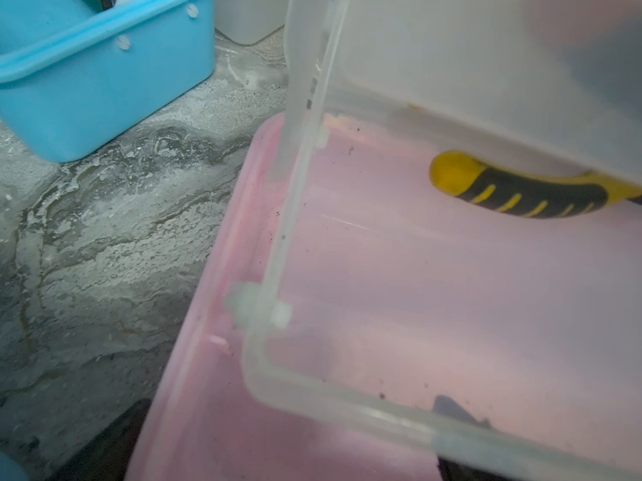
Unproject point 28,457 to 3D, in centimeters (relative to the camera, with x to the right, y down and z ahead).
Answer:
(-12.2, 8.5, 11.5)

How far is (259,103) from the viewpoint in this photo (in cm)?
21.2

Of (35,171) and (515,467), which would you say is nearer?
(515,467)

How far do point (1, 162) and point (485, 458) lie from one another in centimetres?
25.7

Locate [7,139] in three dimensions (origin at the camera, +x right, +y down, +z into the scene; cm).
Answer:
(-19.1, -5.7, 15.5)

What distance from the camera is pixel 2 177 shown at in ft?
0.488

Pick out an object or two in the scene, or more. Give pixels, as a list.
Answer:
- pink toolbox (200, 423)

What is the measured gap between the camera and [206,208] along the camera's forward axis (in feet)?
0.561

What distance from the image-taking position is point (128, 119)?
0.174 m

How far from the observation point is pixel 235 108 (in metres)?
0.205

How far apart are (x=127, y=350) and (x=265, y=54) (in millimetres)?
224

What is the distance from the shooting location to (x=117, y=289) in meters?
0.144

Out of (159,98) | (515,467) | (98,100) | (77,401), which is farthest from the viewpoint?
(159,98)

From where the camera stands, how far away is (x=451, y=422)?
3.59 inches

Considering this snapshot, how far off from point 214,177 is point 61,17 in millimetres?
189

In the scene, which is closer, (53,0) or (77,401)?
(77,401)

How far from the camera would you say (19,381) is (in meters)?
0.122
